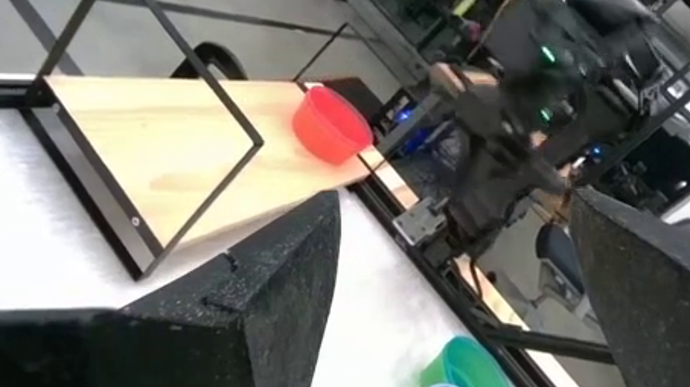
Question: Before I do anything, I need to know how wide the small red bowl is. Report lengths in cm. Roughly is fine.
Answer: 11 cm

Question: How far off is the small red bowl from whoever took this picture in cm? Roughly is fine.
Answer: 67 cm

